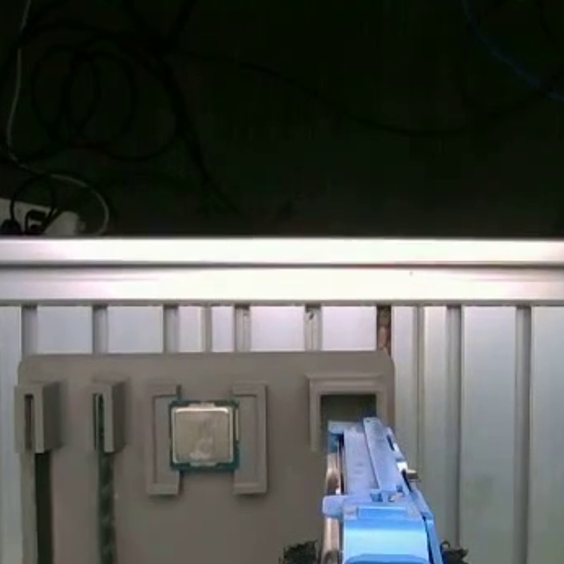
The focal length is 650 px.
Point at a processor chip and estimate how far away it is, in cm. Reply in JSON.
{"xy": [202, 424], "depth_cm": 34.1}
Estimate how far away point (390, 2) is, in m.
1.159
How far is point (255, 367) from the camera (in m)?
0.353
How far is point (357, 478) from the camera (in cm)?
17.5
